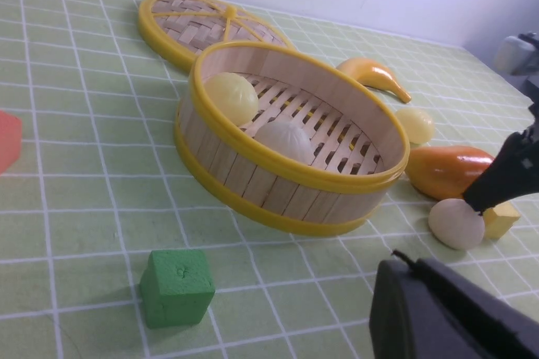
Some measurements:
Input: Reading the photo row by row from the top, which of the green cube at (176, 286) or the yellow cube at (501, 216) would you reach first? Return JSON.
Output: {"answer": "the yellow cube"}
Input: Would nudging the yellow cube at (501, 216) leftward in the camera's view give it more room from the green cube at (176, 286)? Return JSON.
Output: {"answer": "no"}
Input: From the camera's angle, does the off-white bun at (454, 220) head right if it's pushed at the green cube at (176, 286)? Return JSON.
Output: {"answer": "no"}
Input: Starting from the centre of the picture, which direction leads away from the yellow cube at (501, 216), right or left? Return JSON.
Output: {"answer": "left"}
